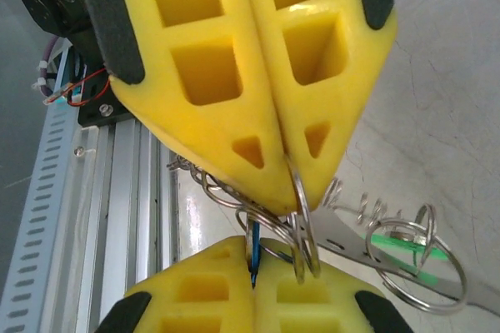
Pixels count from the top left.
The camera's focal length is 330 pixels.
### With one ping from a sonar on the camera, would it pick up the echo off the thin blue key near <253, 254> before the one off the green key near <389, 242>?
yes

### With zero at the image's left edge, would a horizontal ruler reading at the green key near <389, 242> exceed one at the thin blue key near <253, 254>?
yes

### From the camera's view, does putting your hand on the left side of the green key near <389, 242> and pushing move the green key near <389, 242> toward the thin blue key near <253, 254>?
no

